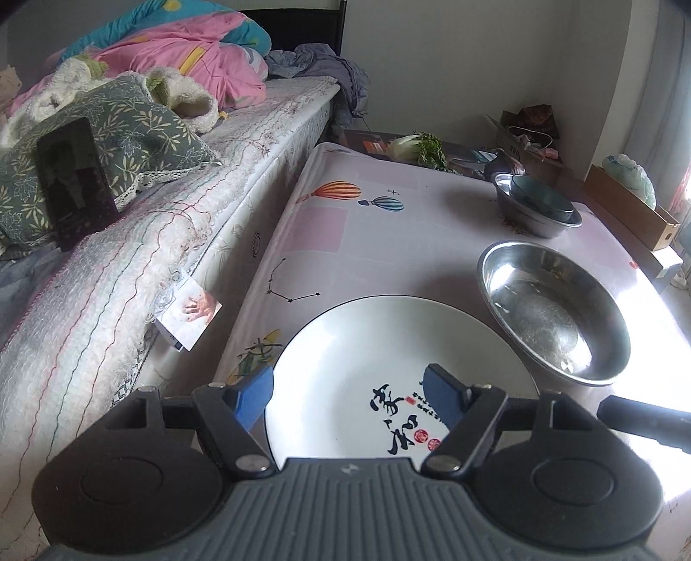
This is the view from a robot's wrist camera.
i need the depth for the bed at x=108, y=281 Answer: It's about 175mm away.
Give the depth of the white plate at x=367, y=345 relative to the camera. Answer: Depth: 234mm.
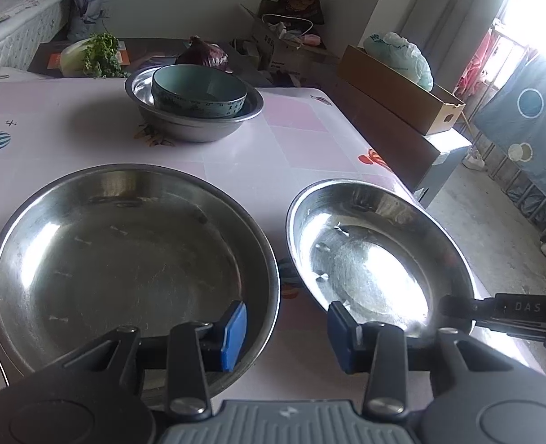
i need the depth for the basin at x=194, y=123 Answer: It's about 322mm away.
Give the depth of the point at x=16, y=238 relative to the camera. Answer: Depth: 179mm.
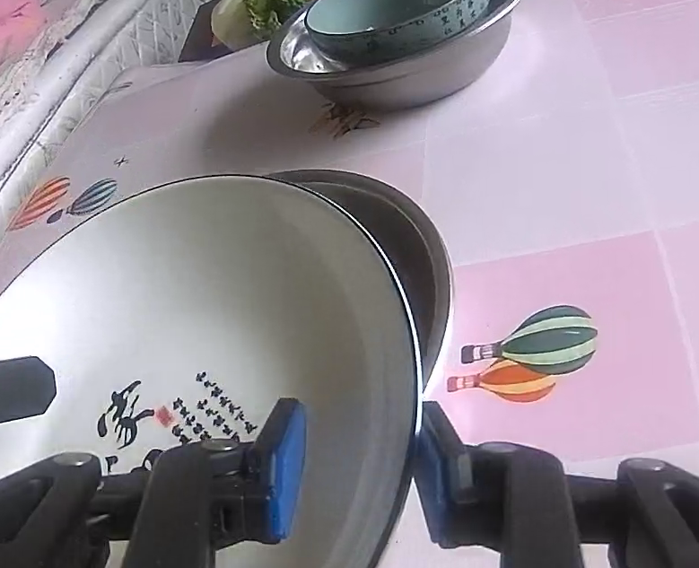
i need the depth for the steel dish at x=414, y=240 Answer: It's about 247mm away.
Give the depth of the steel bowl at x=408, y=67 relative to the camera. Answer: Depth: 334mm.
